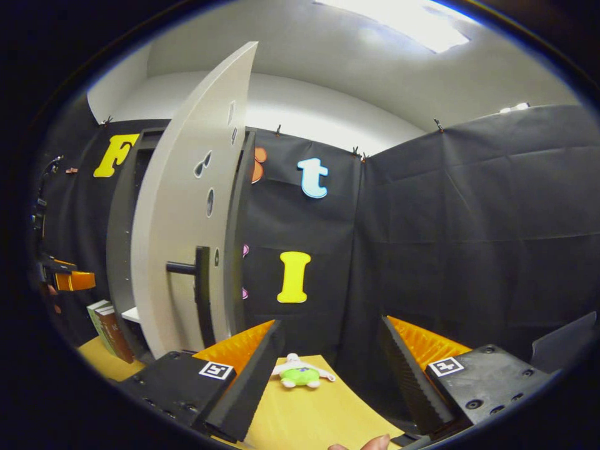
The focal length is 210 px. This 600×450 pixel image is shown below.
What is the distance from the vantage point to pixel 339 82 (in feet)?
4.421

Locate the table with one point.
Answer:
(315, 419)

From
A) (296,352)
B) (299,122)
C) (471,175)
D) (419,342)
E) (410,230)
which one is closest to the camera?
(419,342)

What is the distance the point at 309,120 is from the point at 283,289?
126.9cm

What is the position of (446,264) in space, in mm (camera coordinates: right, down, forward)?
(584, 182, 637)

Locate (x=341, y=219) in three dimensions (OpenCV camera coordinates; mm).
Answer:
(260, -43, 1241)

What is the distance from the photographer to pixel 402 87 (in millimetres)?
1199

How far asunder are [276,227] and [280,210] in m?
0.107

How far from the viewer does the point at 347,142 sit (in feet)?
4.655

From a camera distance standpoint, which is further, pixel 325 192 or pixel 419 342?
pixel 325 192

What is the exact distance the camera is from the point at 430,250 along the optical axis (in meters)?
0.727

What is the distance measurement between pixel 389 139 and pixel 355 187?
89.3 centimetres

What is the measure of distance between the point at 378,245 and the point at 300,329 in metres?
0.733

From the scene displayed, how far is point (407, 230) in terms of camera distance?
875mm

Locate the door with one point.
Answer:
[190, 200]

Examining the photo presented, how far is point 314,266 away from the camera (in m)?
1.145

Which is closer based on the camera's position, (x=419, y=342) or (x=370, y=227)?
(x=419, y=342)

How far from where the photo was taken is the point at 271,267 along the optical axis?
1.036 m

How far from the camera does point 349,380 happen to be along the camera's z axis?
988 mm
